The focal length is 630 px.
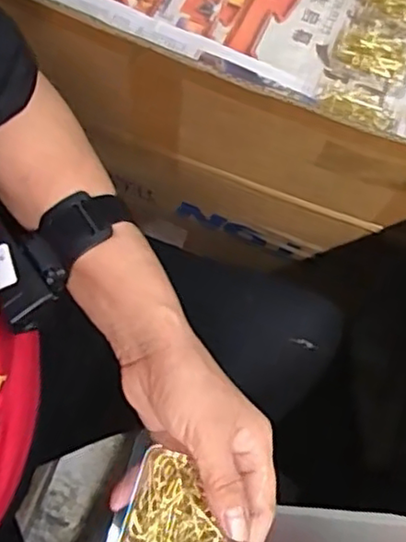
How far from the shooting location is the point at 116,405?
58.2 centimetres

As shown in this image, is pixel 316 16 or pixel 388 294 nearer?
pixel 316 16

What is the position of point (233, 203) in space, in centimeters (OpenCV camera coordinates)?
(3.2, -7.1, 65.2)

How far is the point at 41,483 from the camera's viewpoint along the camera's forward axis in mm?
957

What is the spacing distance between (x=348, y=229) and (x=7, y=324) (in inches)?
13.88

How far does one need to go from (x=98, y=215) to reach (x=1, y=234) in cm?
6.4

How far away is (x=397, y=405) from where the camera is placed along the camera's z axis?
92.7cm

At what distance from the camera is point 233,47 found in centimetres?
53.4

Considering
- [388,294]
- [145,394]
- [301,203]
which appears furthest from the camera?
[388,294]

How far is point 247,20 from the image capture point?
1.803 feet

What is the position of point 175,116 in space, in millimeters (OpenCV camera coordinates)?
(-24, -132, 535)

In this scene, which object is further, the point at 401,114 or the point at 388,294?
the point at 388,294

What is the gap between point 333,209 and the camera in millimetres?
583

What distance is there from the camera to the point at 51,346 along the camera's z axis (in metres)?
0.569

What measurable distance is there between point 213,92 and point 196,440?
26.0 cm

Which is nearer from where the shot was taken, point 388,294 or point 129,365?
point 129,365

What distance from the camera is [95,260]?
1.251ft

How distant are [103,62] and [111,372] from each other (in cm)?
26.6

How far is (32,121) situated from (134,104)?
172 mm

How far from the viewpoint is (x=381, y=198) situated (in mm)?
536

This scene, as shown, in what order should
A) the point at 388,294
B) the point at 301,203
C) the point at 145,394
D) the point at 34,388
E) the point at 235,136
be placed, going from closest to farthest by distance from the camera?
the point at 145,394
the point at 34,388
the point at 235,136
the point at 301,203
the point at 388,294

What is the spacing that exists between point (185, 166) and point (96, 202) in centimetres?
24.1

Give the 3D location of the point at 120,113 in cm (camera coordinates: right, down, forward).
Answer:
(-7.7, -14.6, 58.0)
